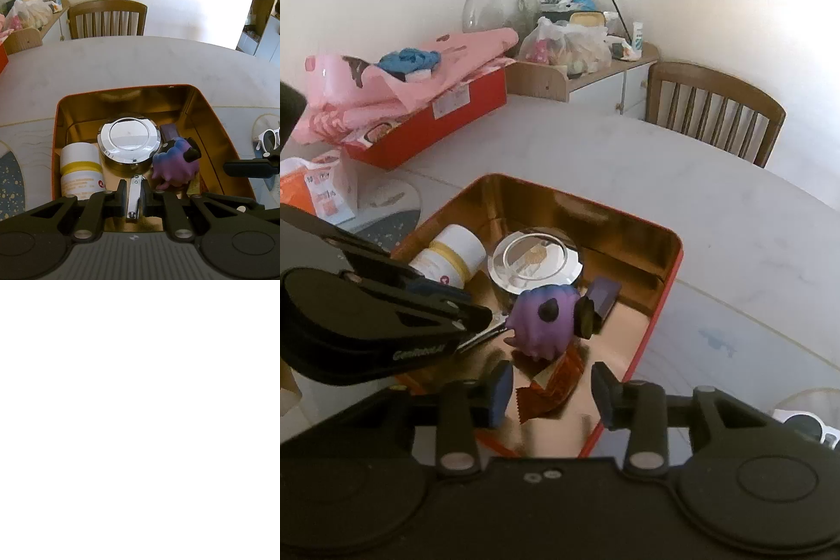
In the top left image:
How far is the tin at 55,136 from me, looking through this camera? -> 16 cm
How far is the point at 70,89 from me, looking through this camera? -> 29 cm
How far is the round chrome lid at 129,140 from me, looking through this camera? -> 20 cm
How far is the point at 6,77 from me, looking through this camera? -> 30 cm
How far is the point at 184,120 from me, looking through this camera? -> 26 cm
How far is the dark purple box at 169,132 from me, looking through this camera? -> 22 cm
